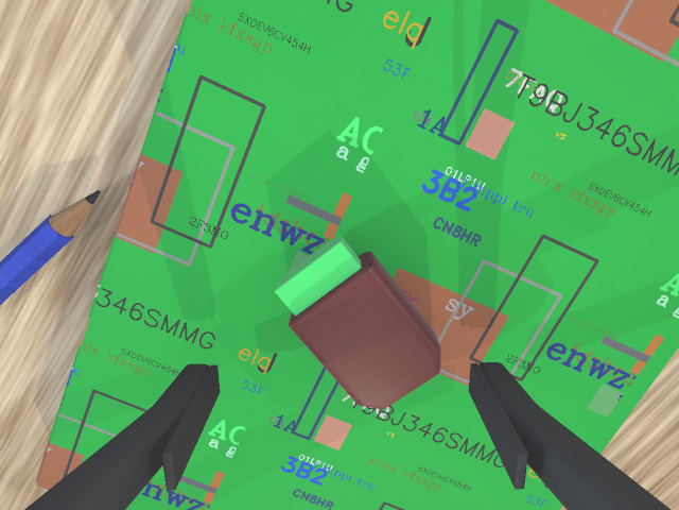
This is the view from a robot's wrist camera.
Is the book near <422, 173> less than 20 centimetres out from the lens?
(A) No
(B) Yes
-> B
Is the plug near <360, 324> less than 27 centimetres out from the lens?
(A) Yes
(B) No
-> A
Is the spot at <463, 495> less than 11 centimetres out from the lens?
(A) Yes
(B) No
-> B
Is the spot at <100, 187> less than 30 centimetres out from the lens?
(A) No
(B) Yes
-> B
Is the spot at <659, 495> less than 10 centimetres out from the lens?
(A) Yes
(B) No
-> B
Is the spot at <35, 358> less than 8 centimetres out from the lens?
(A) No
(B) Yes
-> A
